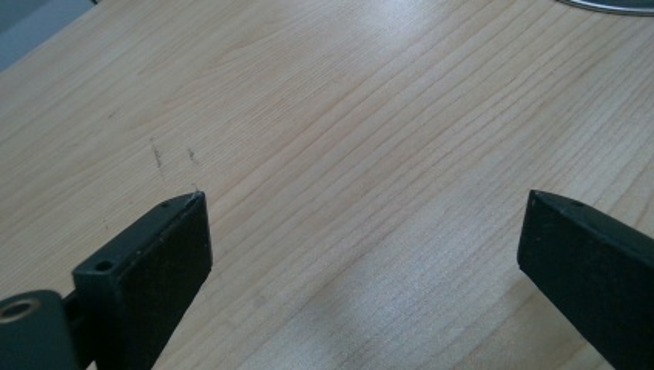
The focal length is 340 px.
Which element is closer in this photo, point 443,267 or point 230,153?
point 443,267

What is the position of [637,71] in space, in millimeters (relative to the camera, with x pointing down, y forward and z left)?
(-46, 136, -127)

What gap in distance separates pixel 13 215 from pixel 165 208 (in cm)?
22.4

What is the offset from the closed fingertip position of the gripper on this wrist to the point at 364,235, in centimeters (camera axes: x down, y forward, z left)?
(1.4, 2.8, -0.6)

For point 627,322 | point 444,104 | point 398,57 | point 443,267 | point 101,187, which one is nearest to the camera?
point 627,322

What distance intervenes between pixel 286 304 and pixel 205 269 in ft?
0.171

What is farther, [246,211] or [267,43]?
[267,43]

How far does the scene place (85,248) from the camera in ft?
0.626

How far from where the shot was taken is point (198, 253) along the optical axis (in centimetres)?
9.1

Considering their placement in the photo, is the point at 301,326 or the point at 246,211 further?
the point at 246,211

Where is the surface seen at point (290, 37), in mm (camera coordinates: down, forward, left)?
(-98, 222, 24)

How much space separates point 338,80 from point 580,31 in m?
0.117

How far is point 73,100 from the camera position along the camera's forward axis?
276 mm

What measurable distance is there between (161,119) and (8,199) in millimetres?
128

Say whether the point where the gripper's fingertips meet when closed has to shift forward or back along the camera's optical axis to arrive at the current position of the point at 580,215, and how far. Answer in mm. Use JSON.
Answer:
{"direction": "back", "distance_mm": 43}

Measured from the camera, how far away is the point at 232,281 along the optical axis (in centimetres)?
15.2

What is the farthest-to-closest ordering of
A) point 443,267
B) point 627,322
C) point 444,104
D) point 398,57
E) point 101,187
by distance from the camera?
1. point 101,187
2. point 398,57
3. point 444,104
4. point 443,267
5. point 627,322

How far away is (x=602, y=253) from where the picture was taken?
0.063 meters

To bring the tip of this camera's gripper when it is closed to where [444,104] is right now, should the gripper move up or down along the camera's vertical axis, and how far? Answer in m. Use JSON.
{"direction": "up", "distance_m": 0.046}

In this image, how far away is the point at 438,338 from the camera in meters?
0.115

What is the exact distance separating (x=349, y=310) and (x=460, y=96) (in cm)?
11.0

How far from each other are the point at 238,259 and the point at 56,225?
0.456 ft

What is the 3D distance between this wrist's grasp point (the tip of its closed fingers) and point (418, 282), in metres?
0.040

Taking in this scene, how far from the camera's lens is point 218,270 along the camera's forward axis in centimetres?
15.7

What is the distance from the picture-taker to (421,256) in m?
0.130

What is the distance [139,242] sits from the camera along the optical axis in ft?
0.228

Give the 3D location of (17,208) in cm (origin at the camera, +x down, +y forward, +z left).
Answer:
(1.6, 22.9, 21.3)
